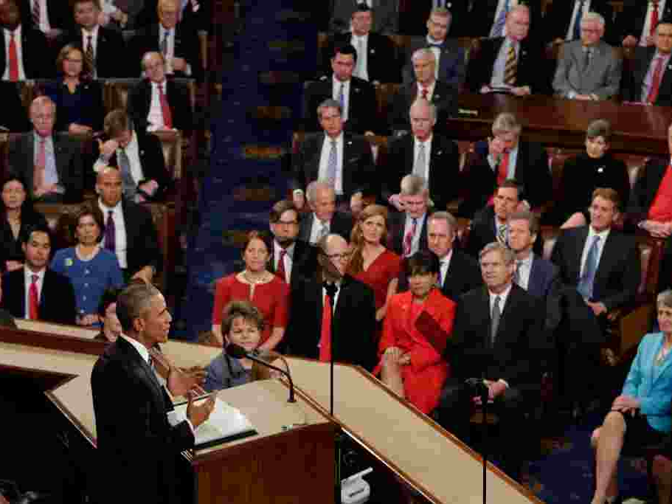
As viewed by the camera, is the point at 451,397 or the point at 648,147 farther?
the point at 648,147

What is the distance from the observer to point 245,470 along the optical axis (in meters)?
6.64

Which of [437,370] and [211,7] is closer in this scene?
[437,370]

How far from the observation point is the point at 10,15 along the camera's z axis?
609 inches

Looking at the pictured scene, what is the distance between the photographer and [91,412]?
7.38 meters

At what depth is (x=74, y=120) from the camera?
47.8 feet

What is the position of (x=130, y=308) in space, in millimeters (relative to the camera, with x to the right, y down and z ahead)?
(-517, 143, 6819)

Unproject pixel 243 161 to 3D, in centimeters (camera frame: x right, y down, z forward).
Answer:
(-54, -53, 1580)

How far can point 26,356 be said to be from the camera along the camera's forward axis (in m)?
8.18

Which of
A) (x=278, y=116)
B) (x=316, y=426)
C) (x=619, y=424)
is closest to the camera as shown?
(x=316, y=426)

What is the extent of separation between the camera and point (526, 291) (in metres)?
10.9

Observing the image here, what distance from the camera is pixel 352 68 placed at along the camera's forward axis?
14.9 meters

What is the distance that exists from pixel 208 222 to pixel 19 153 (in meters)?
1.58

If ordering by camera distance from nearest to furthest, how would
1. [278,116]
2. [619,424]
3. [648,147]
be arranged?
[619,424] < [648,147] < [278,116]

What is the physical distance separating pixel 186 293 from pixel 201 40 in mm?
2783

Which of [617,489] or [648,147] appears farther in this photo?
[648,147]

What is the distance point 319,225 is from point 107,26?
3895 millimetres

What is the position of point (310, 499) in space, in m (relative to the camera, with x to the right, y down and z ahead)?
(-0.07, 0.63, 6.89)

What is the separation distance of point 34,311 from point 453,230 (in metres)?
1.85

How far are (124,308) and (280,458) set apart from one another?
21.6 inches

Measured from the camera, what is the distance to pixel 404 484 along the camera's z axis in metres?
7.70

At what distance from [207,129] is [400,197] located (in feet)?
12.1

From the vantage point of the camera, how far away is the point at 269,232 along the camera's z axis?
12999mm
